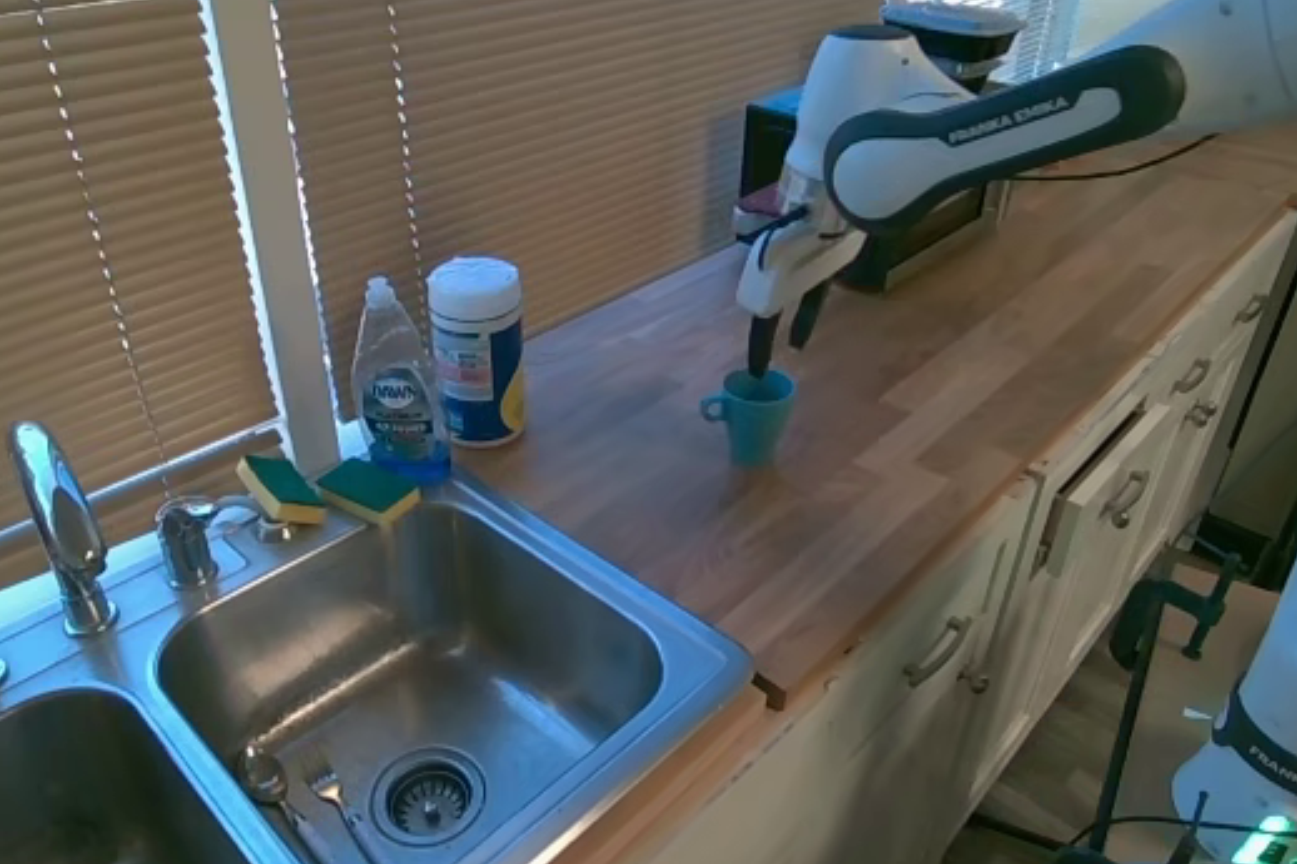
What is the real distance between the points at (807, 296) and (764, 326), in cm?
9.9
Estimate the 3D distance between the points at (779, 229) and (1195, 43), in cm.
34.1
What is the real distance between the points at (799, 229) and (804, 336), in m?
0.182
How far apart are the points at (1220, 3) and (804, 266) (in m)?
0.389
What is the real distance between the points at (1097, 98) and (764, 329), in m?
0.379
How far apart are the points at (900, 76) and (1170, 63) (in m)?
0.224
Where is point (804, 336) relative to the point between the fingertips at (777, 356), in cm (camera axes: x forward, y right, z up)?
1.4, 3.3, 2.2
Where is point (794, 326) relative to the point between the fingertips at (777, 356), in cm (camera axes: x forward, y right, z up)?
1.8, 2.3, 3.3
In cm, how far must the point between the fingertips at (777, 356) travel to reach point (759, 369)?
5.1
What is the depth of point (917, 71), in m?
0.845
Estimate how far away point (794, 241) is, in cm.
92.1
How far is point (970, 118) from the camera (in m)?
0.734
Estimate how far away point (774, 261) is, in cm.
91.6
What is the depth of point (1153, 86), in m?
0.666
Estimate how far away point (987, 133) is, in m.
0.730
